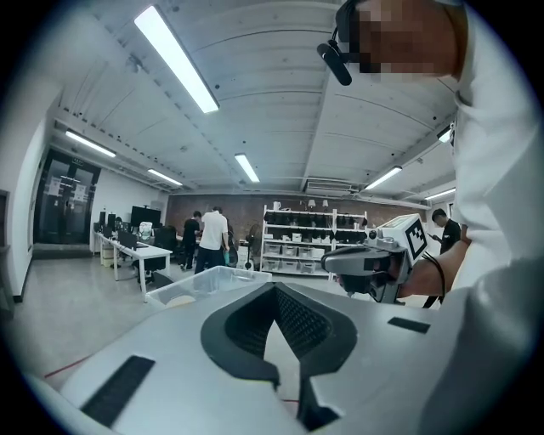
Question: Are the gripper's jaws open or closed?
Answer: Partly open

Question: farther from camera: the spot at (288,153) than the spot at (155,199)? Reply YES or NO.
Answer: NO

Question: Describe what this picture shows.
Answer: A wide-angle view from a gripper shows a bright workshop or office with people standing around, desks, a storage shelf and a clear plastic bin, while someone in white stands close by on the right.

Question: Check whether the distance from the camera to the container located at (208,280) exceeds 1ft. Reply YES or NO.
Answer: YES

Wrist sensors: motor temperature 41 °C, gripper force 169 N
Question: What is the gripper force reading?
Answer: 169 N

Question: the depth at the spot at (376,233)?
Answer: 0.7ft

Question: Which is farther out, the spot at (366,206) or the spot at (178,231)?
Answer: The spot at (178,231)

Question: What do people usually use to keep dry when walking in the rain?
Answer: An umbrella

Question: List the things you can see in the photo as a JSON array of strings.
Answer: ["gripper jaws", "clear plastic bin", "people", "white shelving unit", "white desk", "office chair", "monitor", "dark door", "ceiling lights", "handheld device with a black-and-white square marker"]

